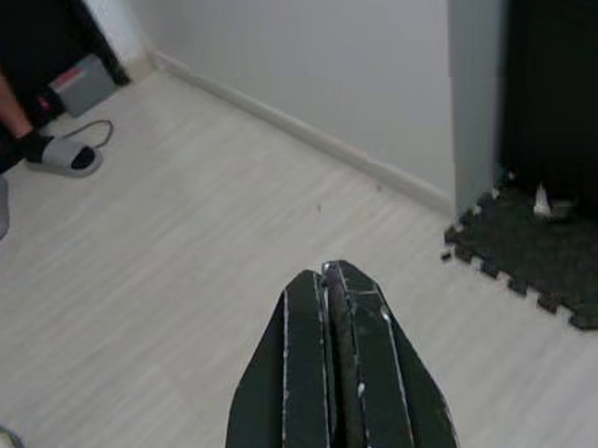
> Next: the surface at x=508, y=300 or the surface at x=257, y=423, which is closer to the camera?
the surface at x=257, y=423
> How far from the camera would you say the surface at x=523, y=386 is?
0.838m
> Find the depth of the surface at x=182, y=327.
1.063m
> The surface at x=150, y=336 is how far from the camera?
1.070m
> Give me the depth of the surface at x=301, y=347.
0.080m
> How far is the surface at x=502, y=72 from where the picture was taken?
0.880m
